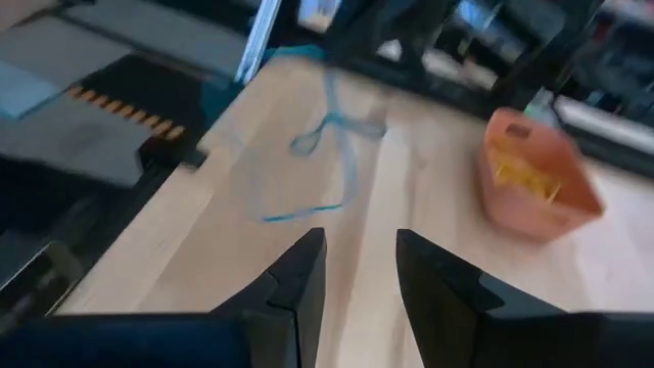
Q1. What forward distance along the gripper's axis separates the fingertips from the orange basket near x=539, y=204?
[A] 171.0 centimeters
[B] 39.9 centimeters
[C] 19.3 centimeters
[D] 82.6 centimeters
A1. C

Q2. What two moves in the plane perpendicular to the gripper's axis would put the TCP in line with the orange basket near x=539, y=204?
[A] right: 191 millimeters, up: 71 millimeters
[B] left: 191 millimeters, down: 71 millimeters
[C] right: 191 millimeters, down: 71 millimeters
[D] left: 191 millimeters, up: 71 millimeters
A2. C

